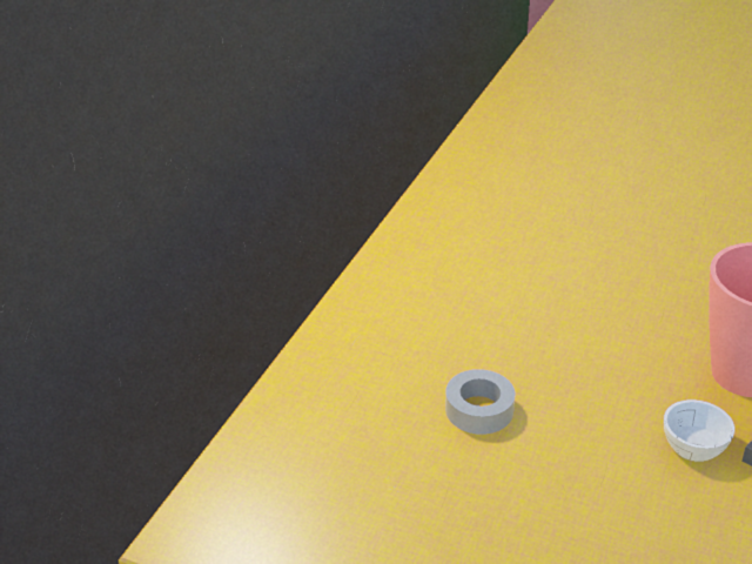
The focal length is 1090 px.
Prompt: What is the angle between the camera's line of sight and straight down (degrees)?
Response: 53

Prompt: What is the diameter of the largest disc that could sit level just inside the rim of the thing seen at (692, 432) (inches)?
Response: 1.8

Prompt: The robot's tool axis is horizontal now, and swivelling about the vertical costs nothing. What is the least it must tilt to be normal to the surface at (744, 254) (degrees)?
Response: 6

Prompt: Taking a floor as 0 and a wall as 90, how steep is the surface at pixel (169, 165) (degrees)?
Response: 90

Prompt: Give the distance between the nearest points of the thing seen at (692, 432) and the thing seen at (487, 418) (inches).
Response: 4.5

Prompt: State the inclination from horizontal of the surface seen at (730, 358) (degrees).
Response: 79

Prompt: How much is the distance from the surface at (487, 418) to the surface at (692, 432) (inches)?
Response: 6.2

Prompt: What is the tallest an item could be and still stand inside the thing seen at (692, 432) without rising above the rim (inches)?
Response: 0.8

